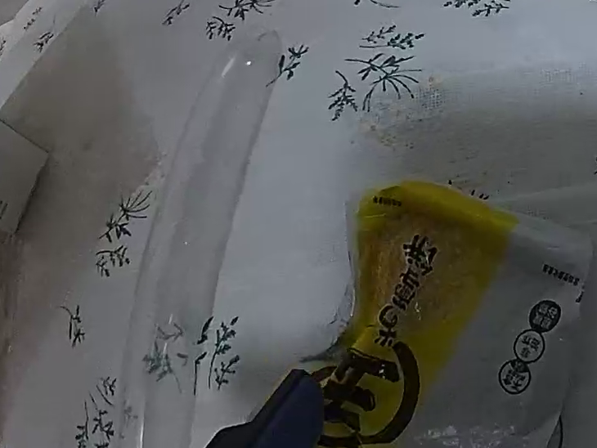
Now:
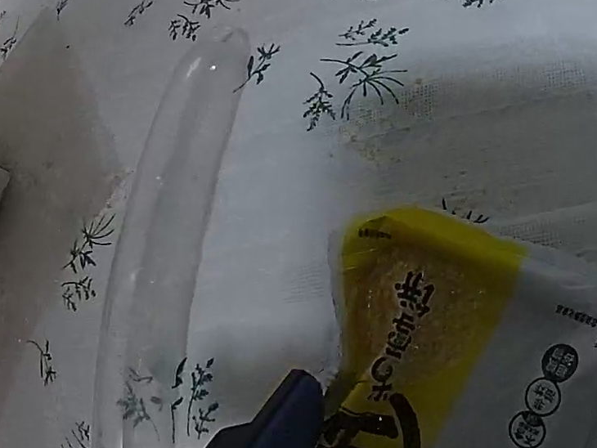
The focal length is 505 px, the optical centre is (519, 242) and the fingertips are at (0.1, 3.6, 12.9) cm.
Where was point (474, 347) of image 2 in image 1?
[470, 302]
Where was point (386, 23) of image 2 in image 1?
[404, 29]
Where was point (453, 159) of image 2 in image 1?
[460, 146]
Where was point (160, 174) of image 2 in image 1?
[196, 157]
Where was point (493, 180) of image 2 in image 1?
[494, 164]
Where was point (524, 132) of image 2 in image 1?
[522, 124]
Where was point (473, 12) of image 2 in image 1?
[481, 21]
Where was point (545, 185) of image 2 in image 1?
[539, 169]
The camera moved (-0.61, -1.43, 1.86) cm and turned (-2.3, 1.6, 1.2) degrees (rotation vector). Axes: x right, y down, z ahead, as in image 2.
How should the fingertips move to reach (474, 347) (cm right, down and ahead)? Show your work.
In image 1: (470, 302)
Lens distortion: small
Without the rotation = (470, 302) rotated by (2.3, -1.6, -1.2) degrees = (457, 283)
Shift in y = 283 - 347 = -64 px
Pixels from centre = 283 - 242 = 41 px
Depth = (focal length * move down - pixels from centre * move ahead) / shift = (505 * (-1.43) - 41 * 1.86) / (-64) = (-722.15 - 76.26) / (-64) = -798.41 / (-64) = 12.5 cm
Right of the camera = (x - centre x) * depth / focal length = (474 - 519) * 12.5 / 505 = -1.1 cm
Down from the camera = (y - centre y) * depth / focal length = (347 - 242) * 12.5 / 505 = 2.6 cm
From the fingertips = (right, down, depth) - fingertips = (-1.1, 2.6, 12.5) - (0.1, 3.6, 12.9) = (-1.2, -1.0, -0.4) cm
Would the fingertips close on that exact spot? maybe
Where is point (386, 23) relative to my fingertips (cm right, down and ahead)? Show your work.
In image 1: (404, 29)
Lens distortion: large, but it mostly cancels out here
Without the rotation = (404, 29) rotated by (2.3, -1.6, -1.2) degrees = (382, 6)
Shift in y = 6 - 23 = -17 px
Pixels from centre = 6 - 242 = -236 px
Depth = (focal length * move down - pixels from centre * move ahead) / shift = (505 * (-1.43) - (-236) * 1.86) / (-17) = (-722.15 - (-438.96)) / (-17) = -283.19 / (-17) = 16.7 cm
Right of the camera ~ -4.8 cm
Down from the camera ~ -7.9 cm
From the fingertips = (right, down, depth) - fingertips = (-4.8, -7.9, 16.7) - (0.1, 3.6, 12.9) = (-4.9, -11.5, 3.8) cm
Would the fingertips close on that exact spot? no
